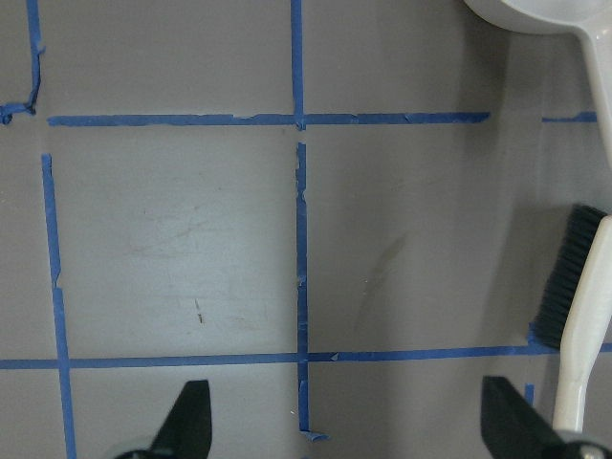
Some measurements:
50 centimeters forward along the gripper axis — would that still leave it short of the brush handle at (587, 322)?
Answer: no
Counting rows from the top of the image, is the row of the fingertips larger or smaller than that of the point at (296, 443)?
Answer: smaller
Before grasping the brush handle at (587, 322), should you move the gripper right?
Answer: yes
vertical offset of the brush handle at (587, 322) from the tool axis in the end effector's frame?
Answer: down by 5.2 centimeters
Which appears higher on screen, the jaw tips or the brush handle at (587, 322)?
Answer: the brush handle at (587, 322)
